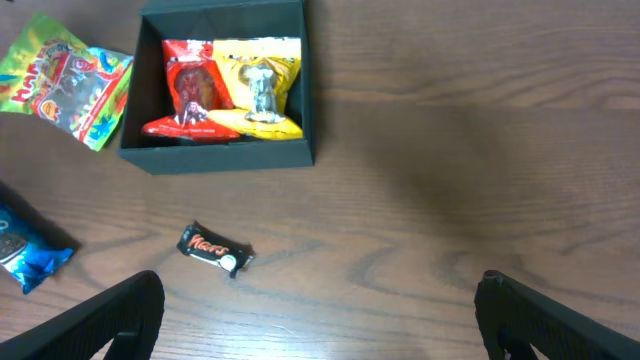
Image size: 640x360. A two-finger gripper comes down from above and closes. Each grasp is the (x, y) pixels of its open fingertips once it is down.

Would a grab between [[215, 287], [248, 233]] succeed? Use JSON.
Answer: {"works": true}

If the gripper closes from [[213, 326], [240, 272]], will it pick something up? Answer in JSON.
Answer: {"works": false, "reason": "finger_hits_object"}

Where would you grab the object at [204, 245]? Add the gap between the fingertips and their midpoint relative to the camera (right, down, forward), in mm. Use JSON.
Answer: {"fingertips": [[202, 270], [221, 235]], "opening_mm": 43, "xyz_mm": [-119, 84, 365]}

